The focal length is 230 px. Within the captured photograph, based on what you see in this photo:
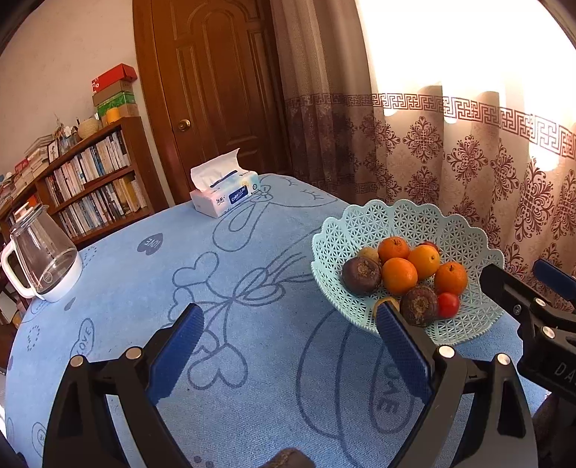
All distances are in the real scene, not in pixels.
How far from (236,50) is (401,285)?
4.639 ft

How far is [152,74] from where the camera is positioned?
919 mm

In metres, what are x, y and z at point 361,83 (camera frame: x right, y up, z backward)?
(0.292, 0.604, -0.744)

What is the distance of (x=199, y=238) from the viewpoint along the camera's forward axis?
380mm

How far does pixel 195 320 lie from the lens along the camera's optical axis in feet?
0.335

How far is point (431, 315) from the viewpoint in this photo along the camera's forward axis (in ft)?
0.561

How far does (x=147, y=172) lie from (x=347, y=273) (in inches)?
50.06

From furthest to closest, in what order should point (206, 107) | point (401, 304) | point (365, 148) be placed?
point (206, 107), point (365, 148), point (401, 304)

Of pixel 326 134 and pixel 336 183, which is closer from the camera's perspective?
pixel 326 134

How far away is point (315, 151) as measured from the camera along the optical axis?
98.5cm

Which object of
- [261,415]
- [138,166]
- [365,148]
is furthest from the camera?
[138,166]

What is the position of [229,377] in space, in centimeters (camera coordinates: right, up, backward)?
(-5.4, -13.0, -17.5)

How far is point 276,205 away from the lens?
43.3 cm

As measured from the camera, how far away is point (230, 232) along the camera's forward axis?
375 mm

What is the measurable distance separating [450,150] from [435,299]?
16.06 inches

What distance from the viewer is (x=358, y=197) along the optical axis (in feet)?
3.397

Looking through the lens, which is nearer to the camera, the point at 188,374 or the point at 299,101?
the point at 188,374

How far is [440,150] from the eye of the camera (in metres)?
0.551

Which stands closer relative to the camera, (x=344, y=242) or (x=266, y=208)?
(x=344, y=242)

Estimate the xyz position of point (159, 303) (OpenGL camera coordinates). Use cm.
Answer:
(-17.2, -9.1, -26.3)

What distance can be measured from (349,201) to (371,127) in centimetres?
38.1

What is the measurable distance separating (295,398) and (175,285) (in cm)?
22.2

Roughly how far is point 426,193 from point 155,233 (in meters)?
0.789
